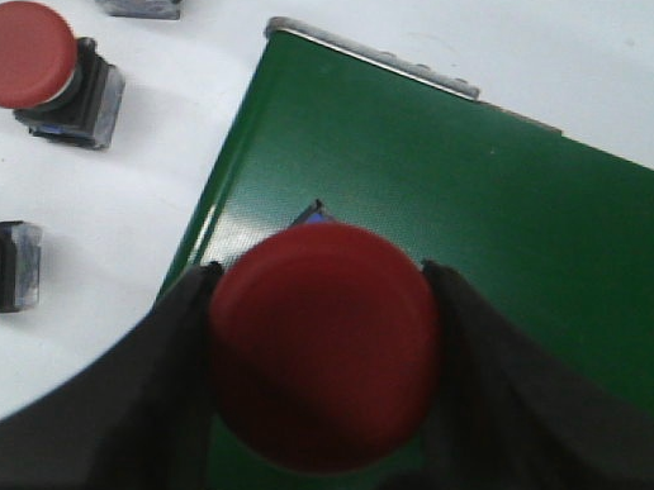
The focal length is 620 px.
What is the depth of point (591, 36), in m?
0.304
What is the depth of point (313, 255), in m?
0.102
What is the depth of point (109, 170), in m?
0.282
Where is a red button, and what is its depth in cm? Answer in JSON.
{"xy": [18, 51], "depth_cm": 21.2}
